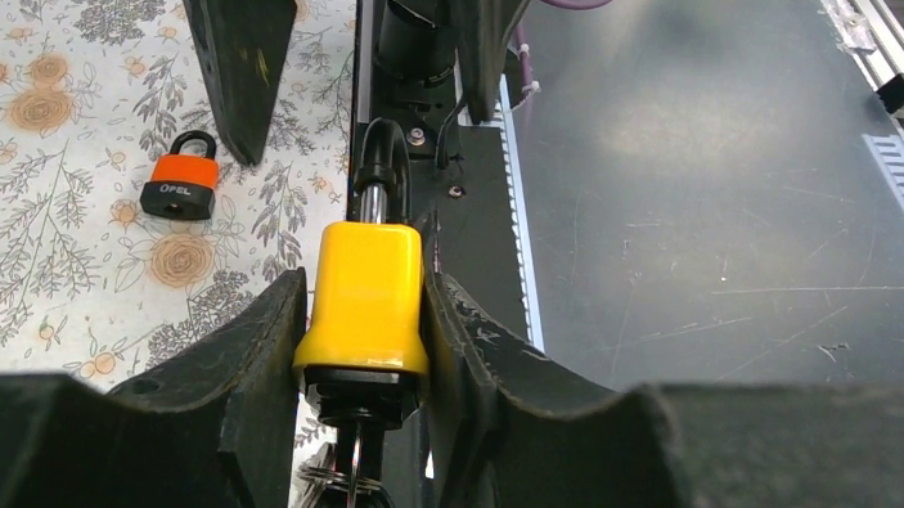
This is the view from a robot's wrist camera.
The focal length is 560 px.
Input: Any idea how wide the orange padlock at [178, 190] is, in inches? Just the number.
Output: 1.7
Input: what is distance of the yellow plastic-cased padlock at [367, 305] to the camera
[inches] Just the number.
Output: 4.5
